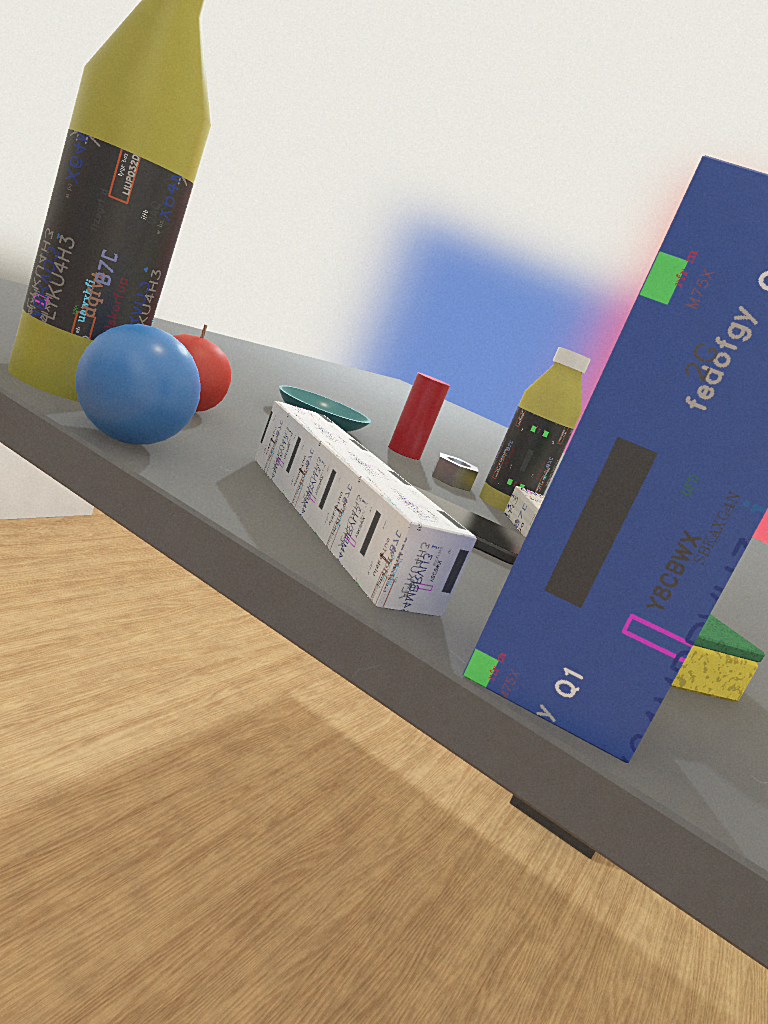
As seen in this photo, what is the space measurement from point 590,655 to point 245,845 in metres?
1.401

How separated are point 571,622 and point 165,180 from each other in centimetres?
35.0

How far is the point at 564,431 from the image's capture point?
63.9 cm

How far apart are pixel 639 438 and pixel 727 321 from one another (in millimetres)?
48

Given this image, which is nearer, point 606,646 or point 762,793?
point 606,646

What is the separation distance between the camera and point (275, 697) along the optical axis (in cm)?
203.5

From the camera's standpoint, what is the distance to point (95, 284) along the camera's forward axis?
438 mm

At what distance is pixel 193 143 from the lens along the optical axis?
1.445ft

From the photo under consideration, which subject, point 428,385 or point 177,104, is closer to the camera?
point 177,104

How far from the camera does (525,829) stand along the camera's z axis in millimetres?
1899

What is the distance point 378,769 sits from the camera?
6.236ft

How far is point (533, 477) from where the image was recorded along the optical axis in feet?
2.120

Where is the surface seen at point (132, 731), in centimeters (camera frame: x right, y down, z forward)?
(-57.6, 50.2, 167.4)

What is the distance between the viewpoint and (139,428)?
0.393 m

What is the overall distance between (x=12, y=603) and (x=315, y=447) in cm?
185.9

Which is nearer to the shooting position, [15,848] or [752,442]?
[752,442]

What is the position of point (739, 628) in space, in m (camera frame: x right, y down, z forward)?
(0.279, 0.091, 0.573)
